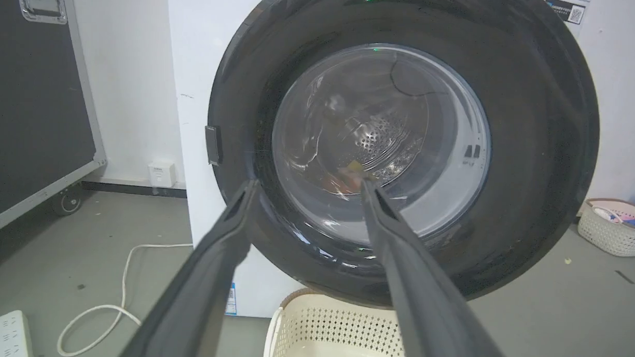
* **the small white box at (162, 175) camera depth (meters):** 1.05
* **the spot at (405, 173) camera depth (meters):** 0.49
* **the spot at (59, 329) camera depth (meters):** 0.56
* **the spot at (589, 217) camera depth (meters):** 1.07
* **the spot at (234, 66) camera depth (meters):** 0.35
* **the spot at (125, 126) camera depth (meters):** 0.98
